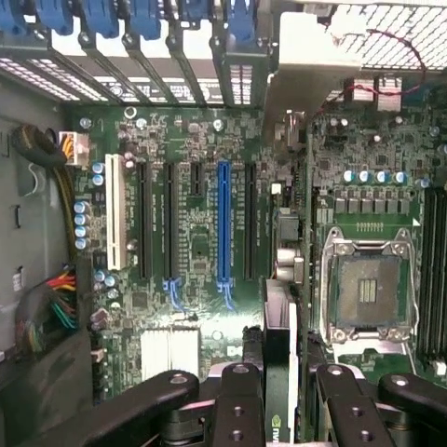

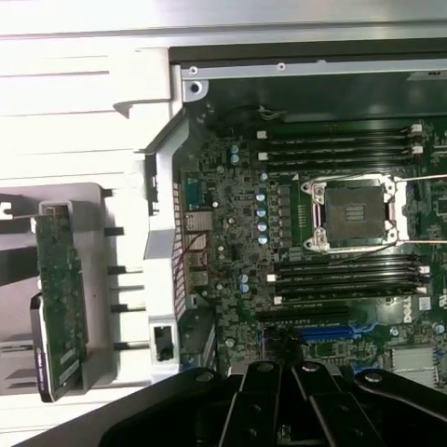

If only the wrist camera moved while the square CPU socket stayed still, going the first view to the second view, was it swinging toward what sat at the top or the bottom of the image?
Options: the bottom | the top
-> the bottom
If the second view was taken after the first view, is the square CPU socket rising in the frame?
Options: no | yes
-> yes
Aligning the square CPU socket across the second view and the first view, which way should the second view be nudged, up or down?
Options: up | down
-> down
